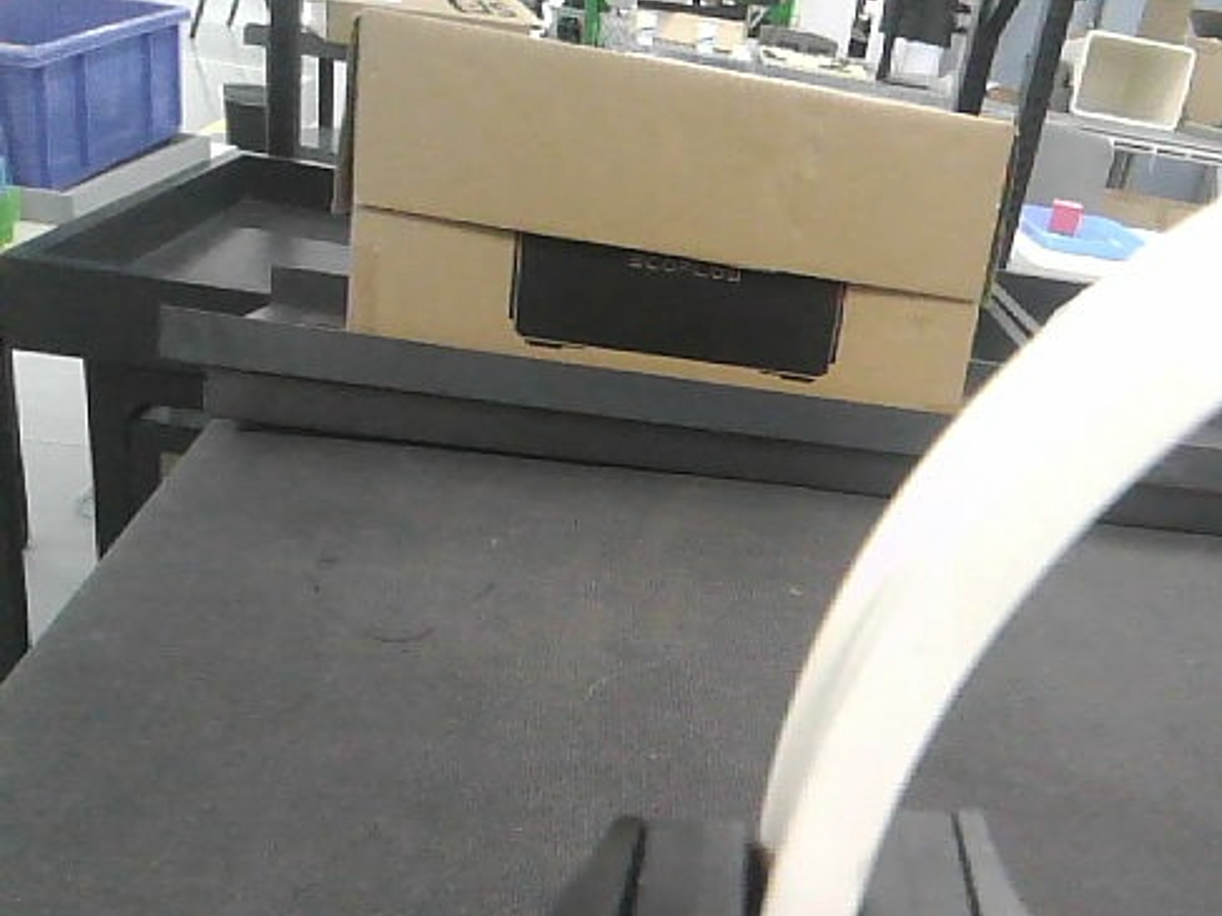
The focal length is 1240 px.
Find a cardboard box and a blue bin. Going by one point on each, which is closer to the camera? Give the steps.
Cardboard box: pixel (598, 209), depth ≈ 87.2 cm
Blue bin: pixel (86, 61), depth ≈ 134.7 cm
Comparison: 87.2 < 134.7
Closer to the camera: cardboard box
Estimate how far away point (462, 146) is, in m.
0.84
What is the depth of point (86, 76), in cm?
135.0
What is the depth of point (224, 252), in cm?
143.5
